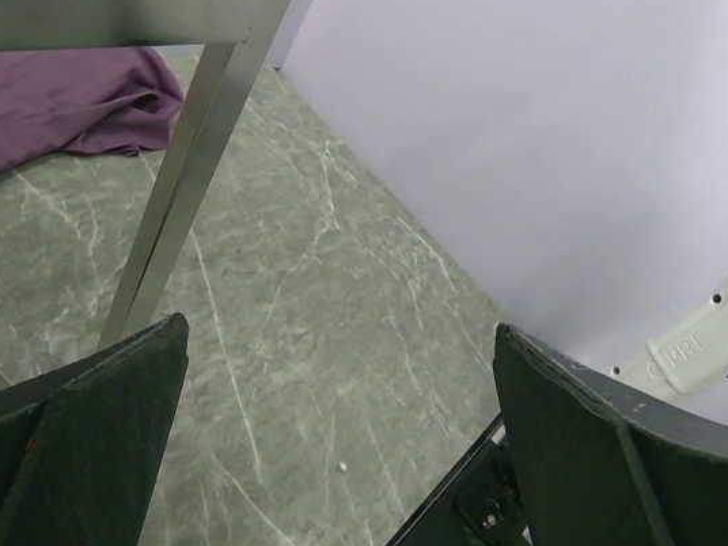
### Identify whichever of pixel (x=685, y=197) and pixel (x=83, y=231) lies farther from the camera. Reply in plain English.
Pixel (x=685, y=197), it's more distant.

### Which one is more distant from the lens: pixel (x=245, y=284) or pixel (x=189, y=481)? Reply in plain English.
Looks like pixel (x=245, y=284).

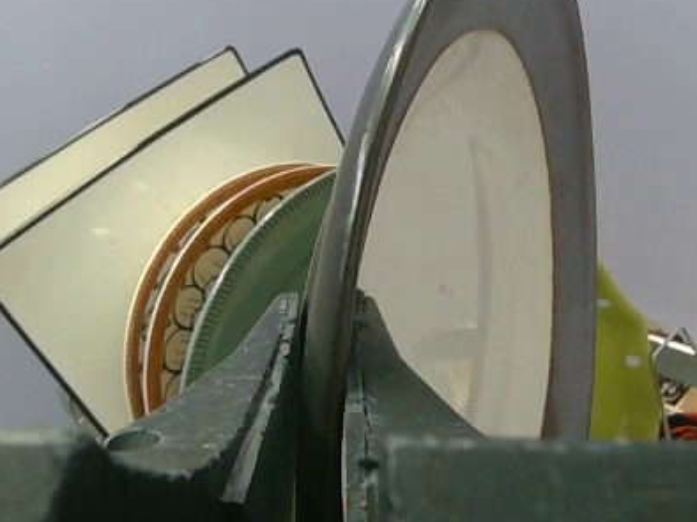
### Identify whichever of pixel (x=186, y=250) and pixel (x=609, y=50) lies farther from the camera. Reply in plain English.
Pixel (x=609, y=50), it's more distant.

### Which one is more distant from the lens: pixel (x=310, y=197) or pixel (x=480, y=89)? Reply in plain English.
Looks like pixel (x=310, y=197).

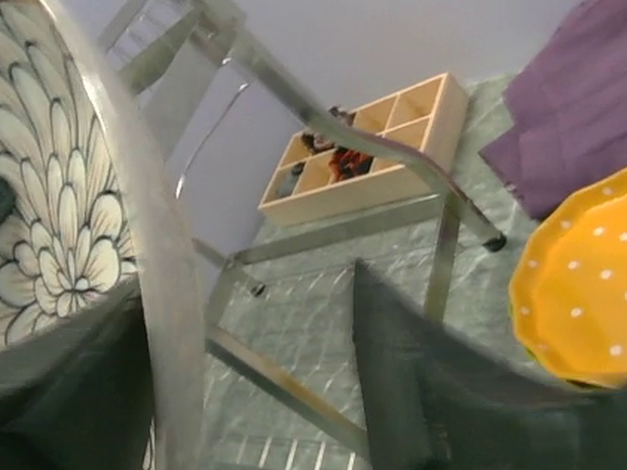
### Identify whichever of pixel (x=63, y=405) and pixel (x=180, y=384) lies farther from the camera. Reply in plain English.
Pixel (x=180, y=384), it's more distant.

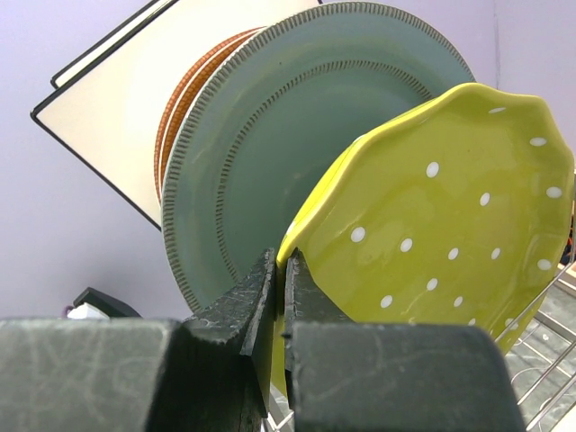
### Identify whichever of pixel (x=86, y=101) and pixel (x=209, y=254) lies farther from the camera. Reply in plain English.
Pixel (x=86, y=101), it's more distant.

